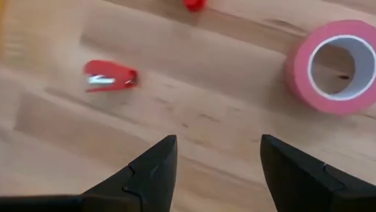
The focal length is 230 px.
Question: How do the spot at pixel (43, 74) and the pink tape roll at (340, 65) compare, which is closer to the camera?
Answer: Pretty sure it's the pink tape roll at (340, 65).

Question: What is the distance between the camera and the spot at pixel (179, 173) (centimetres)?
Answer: Somewhere near 19.4 cm.

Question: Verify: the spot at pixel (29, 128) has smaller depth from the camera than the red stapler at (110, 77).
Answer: No.

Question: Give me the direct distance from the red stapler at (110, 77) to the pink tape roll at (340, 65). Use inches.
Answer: It's about 6.9 in.

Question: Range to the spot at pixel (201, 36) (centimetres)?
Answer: Roughly 17.9 cm.

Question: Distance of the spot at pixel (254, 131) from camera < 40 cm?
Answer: Yes.

